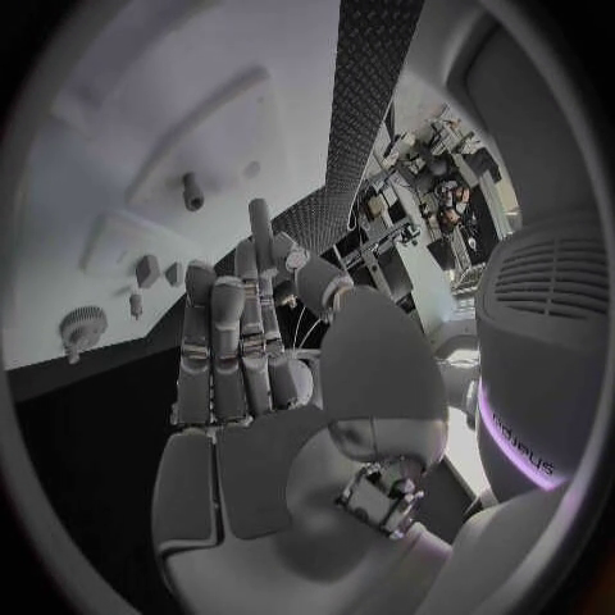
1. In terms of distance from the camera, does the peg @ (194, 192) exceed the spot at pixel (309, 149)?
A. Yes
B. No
B. No
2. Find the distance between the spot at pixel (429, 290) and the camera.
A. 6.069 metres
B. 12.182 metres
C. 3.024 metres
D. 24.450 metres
C. 3.024 metres
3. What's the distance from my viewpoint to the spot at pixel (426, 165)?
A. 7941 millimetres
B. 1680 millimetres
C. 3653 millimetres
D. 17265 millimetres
B. 1680 millimetres
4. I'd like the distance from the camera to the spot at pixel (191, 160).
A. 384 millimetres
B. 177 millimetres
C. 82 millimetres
C. 82 millimetres
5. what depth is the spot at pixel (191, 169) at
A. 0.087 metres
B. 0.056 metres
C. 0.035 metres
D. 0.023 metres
A. 0.087 metres
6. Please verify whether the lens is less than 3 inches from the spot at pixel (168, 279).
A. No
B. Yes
A. No
